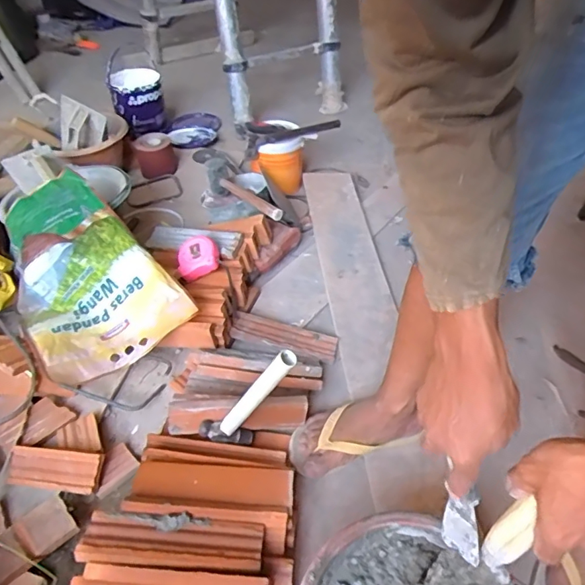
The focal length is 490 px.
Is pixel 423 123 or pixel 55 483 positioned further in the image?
pixel 55 483

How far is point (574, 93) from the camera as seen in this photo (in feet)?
1.51

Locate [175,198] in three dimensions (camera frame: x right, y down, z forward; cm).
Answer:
(-33.5, -26.6, 137.2)

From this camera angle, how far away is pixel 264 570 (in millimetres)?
625

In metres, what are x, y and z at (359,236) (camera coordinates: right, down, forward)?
(0.169, -0.142, 1.233)

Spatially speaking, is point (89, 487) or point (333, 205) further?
point (333, 205)

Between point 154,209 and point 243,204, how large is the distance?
284 mm

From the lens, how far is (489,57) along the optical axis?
33.9cm

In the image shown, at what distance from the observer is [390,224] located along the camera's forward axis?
4.241 feet

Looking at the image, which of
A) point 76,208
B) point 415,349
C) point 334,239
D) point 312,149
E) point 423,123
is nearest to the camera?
point 423,123

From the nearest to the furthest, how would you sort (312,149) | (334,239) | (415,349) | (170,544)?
(170,544)
(415,349)
(334,239)
(312,149)

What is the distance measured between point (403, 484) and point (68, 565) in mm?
516

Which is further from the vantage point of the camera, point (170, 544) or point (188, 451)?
point (188, 451)

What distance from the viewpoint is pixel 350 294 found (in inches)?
42.77

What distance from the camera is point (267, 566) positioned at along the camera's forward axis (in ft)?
2.06

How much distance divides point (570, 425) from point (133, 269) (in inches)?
33.14

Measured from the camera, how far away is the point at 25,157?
1102mm

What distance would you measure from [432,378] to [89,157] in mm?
1120

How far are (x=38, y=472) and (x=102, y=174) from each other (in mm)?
678

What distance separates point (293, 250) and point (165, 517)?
712 millimetres

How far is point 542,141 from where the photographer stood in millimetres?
484

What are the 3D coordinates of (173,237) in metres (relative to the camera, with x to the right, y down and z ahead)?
(-0.272, -0.127, 1.104)

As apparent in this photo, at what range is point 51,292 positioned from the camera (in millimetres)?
937
